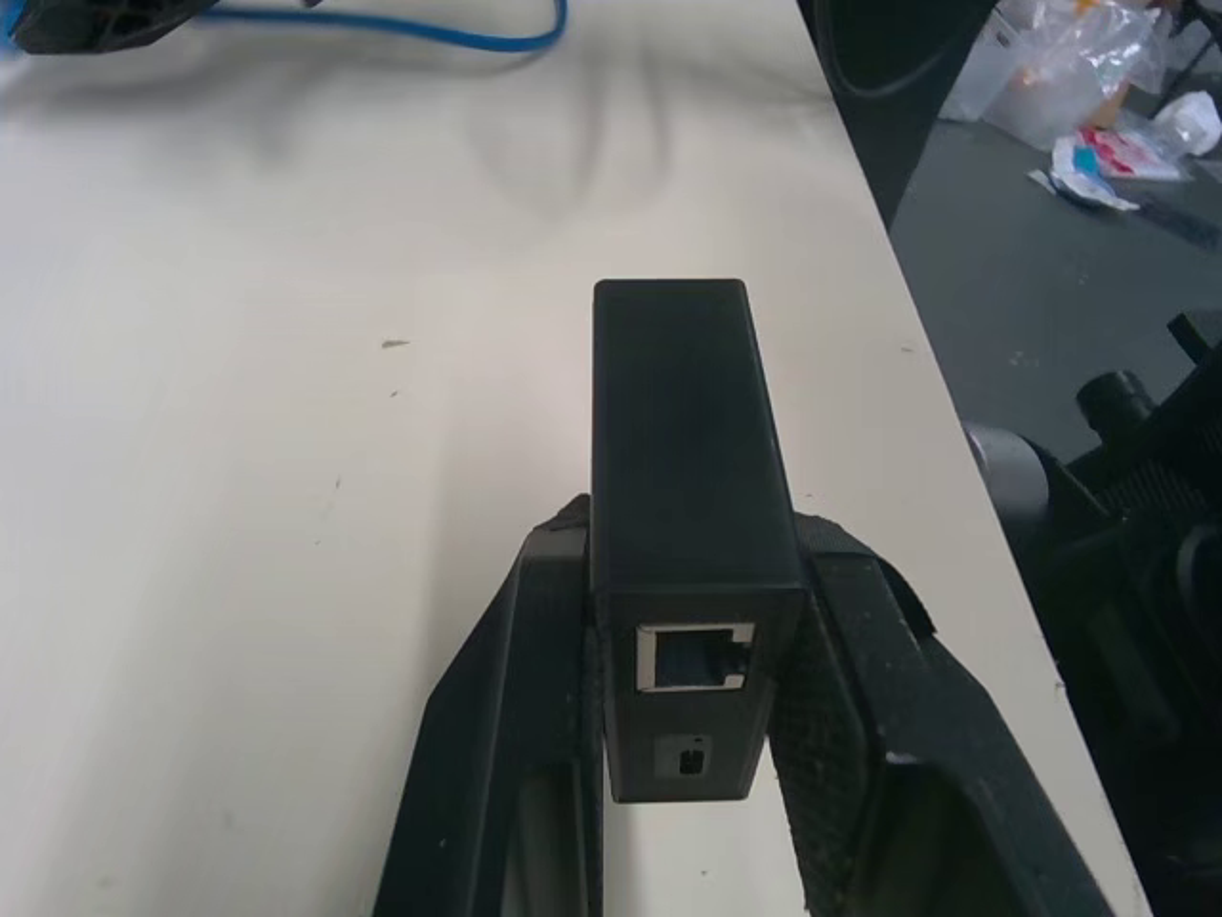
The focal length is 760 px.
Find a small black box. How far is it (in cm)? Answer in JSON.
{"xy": [697, 583], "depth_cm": 6.6}
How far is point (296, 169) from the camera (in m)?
0.230
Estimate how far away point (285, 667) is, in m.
0.140
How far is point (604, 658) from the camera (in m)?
0.072
